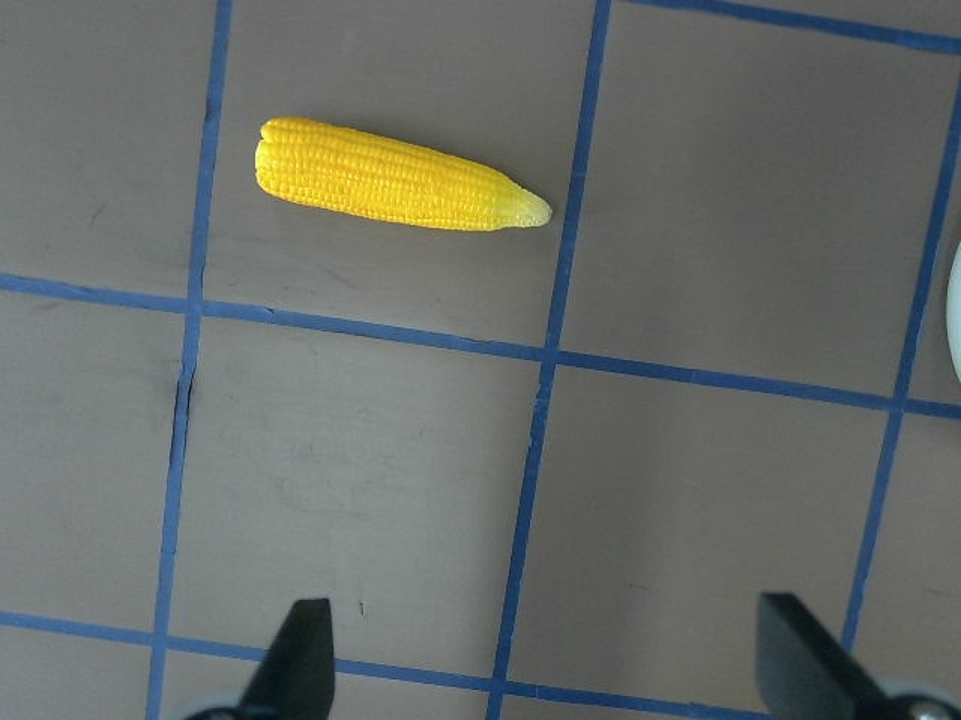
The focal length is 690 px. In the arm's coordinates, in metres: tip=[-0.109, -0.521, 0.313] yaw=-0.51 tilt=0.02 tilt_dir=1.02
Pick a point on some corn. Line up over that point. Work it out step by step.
Corn: at (316, 164)
Going straight down, the gripper lands at: (502, 405)
Offset right in the image: about -0.111 m
Offset up in the image: about 0.153 m
Image right, in the arm's axes = (cos(yaw), sin(yaw)) = (cos(-0.51), sin(-0.51)) = (0.873, -0.488)
Image up, in the arm's axes = (-sin(yaw), cos(yaw)) = (0.488, 0.873)
Move = offset right * image right + offset up * image up = -0.111 * (0.873, -0.488) + 0.153 * (0.488, 0.873) = (-0.022, 0.188) m
Target = tip + move = (-0.109, -0.521) + (-0.022, 0.188) = (-0.131, -0.333) m
Distance to move = sqrt((-0.022)^2 + 0.188^2) = 0.189 m
Lined up to begin with (within 0.02 m)? 0.189 >= 0.02, so no
